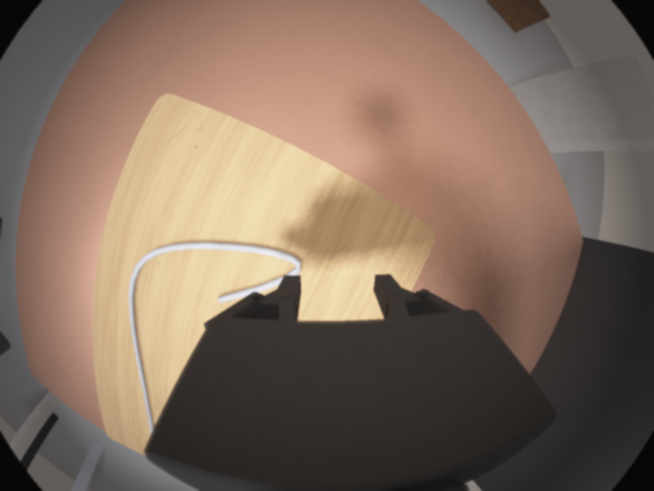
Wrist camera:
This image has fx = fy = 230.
The segment joining the surface at 104,200 and the surface at 271,180 has a length of 0.15 m.
The direct distance between the surface at 399,233 and the surface at 452,121 works out to 0.14 m.
From the surface at 268,55 to the surface at 389,28 it is 0.13 m.
In this image, the depth of the surface at 82,244 is roughly 0.13 m.
